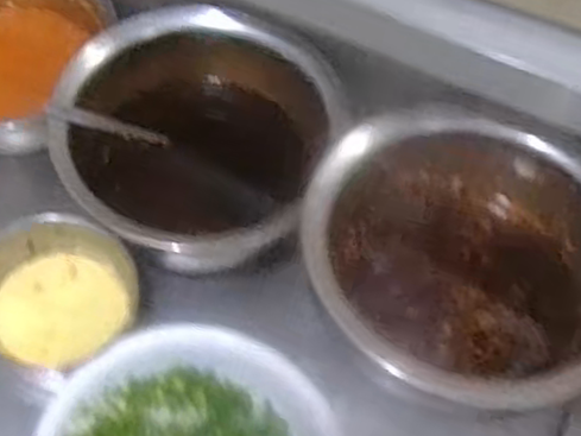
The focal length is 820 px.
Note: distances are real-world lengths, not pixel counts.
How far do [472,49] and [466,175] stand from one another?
0.127m

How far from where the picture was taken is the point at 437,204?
0.796 m

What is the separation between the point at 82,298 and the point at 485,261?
1.214ft

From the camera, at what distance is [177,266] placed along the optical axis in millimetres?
808

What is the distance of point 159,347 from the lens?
71.6cm

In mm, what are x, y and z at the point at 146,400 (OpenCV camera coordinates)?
(-125, 158, 696)

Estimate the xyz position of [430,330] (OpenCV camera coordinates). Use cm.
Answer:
(11.8, 10.0, 75.3)

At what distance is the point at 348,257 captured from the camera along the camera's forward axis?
756 millimetres

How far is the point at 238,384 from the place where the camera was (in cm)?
71.7

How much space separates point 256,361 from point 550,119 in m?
0.315

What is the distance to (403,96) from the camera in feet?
2.543

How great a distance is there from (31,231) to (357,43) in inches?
13.47

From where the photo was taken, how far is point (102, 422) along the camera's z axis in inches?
26.58

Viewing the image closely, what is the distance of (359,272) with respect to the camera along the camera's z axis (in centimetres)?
75.4

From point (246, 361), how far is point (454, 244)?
0.218 metres

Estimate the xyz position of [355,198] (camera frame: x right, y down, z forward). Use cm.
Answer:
(5.5, -1.7, 77.4)

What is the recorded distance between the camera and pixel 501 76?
735 millimetres
